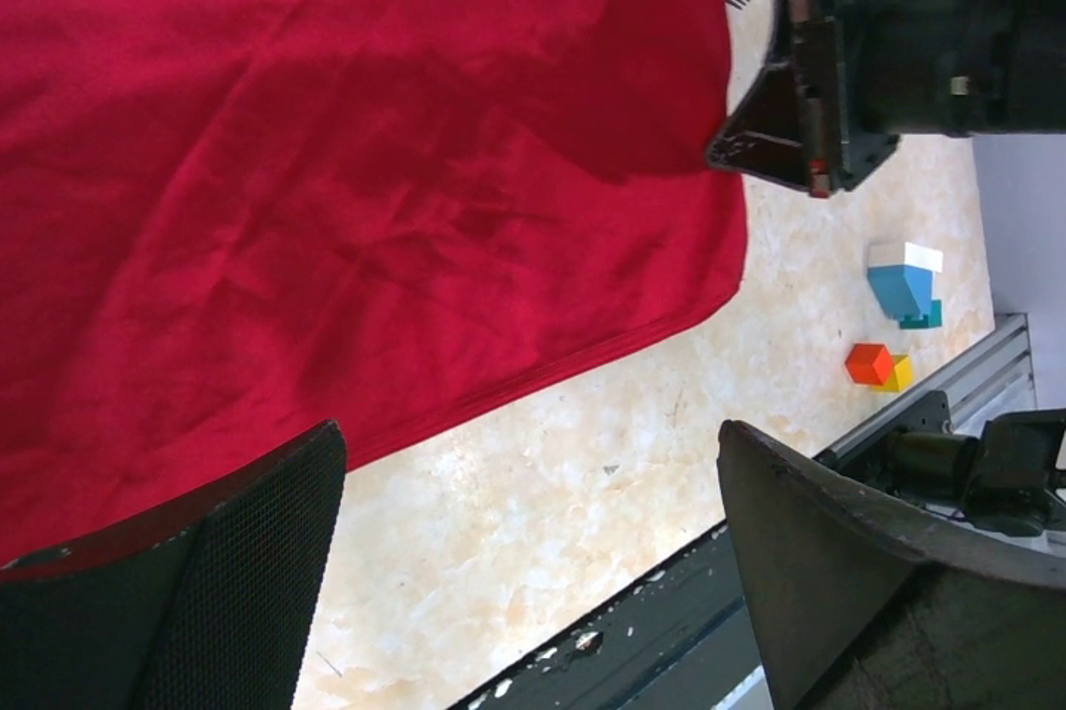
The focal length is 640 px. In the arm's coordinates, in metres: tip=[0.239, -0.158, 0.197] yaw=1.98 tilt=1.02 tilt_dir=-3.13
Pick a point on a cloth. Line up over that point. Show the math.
Cloth: at (274, 215)
Going straight down, the gripper lands at: (325, 406)
Offset right in the picture ≈ -0.025 m
Offset up in the picture ≈ 0.087 m
Picture right, in the arm's axes = (cos(yaw), sin(yaw)) = (cos(1.98), sin(1.98)) = (-0.398, 0.917)
Picture up, in the arm's axes = (-sin(yaw), cos(yaw)) = (-0.917, -0.398)
Move = offset right × picture right + offset up × picture up = -0.025 × (-0.398, 0.917) + 0.087 × (-0.917, -0.398) = (-0.070, -0.058) m
Goal = tip + move = (0.239, -0.158) + (-0.070, -0.058) = (0.169, -0.216) m
Length of the move = √((-0.070)² + (-0.058)²) = 0.091 m
Lined up before the move (within 0.02 m)? 0.091 ≥ 0.02, so no
